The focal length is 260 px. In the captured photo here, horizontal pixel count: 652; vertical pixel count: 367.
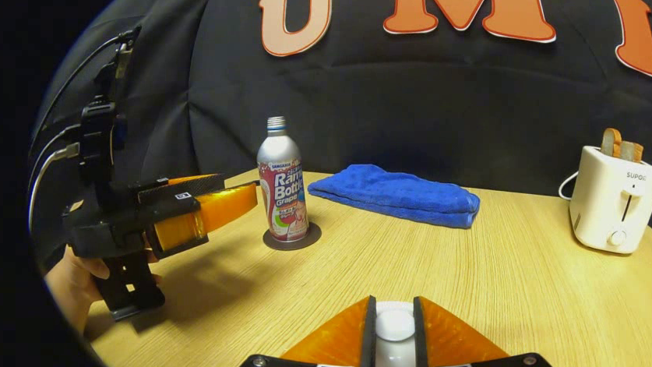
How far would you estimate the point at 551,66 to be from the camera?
0.945 feet

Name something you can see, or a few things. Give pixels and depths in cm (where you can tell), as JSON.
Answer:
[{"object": "white teacup lid", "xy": [395, 325], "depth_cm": 10.8}, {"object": "folded blue towel", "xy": [397, 195], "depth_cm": 45.5}, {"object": "bottle", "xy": [283, 179], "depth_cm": 33.2}, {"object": "white toaster", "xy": [614, 199]}, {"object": "wooden table", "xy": [515, 280], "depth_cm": 21.3}]

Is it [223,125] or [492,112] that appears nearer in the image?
[492,112]

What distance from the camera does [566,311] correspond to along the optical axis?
135 mm

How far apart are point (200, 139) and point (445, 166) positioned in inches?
34.63

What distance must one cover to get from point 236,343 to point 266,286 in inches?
3.89

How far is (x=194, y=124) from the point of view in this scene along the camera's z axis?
2.869 feet

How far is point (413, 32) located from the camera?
436 mm

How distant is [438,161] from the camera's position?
544 mm

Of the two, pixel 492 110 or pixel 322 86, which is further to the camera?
pixel 322 86

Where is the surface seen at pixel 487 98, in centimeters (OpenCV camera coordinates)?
(32.1, -21.0, 41.2)

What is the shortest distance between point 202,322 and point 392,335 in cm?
23.5

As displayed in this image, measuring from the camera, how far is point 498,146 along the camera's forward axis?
1.444 ft

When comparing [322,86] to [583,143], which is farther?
[322,86]

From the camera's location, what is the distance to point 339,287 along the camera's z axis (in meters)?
0.269

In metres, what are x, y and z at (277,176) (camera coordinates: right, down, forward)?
(-0.065, -0.011, 0.328)

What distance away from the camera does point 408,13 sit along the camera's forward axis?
0.417 m

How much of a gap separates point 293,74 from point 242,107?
0.266m
